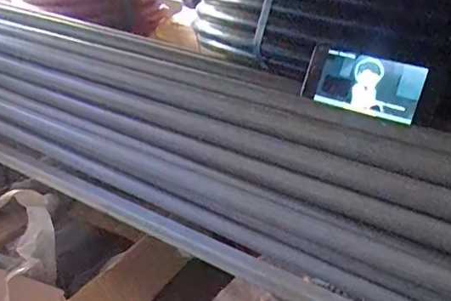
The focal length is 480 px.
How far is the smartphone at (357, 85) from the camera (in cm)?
60.8
